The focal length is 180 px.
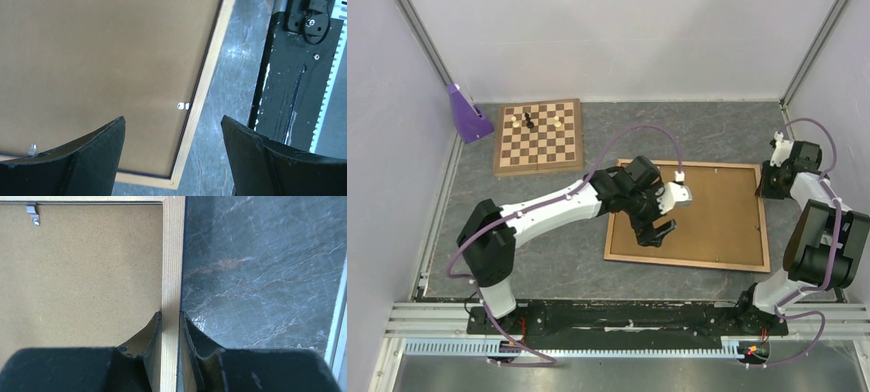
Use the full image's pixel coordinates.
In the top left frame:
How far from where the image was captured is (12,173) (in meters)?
0.046

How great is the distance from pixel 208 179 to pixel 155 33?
0.807ft

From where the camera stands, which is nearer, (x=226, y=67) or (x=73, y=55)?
(x=73, y=55)

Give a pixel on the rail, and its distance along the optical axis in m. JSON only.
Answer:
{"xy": [205, 81], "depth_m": 0.259}

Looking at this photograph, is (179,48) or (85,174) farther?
(179,48)

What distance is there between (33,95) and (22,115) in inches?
1.22

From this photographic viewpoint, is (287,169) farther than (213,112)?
No

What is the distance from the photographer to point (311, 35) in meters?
0.271

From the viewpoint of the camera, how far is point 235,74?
27.3 cm

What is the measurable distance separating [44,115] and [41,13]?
5.08 inches

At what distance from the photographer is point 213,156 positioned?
29.2 cm

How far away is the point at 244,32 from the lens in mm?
264

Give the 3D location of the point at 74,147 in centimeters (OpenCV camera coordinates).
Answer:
(-4.8, 2.3, 8.3)

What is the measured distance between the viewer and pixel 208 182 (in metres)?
0.298

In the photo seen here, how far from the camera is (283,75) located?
0.283 metres

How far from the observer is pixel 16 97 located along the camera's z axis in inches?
8.88

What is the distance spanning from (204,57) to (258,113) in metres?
0.131

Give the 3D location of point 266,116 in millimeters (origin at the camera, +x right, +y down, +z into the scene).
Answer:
(150, 29, 292)
